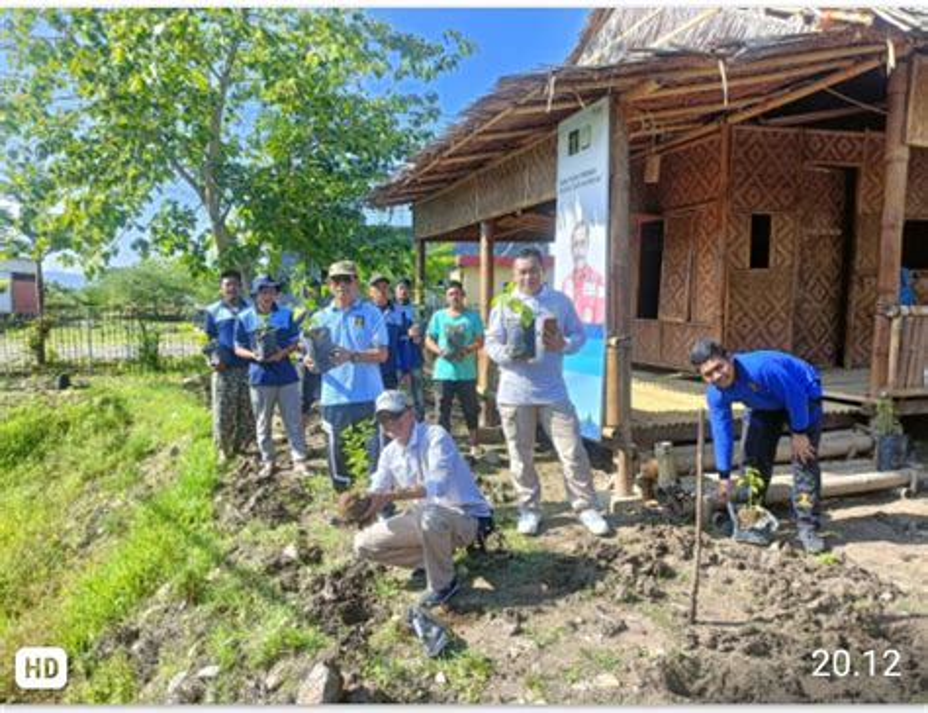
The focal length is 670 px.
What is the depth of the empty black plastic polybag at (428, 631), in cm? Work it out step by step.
Edges: (414, 605), (441, 655)
True span ≈ 25.6 cm
Apparent span = sqrt((441 - 414)^2 + (655 - 605)^2) = 57 px
Depth = focal length * true span / apparent span = 670 * 25.6 / 57 = 300.9 cm
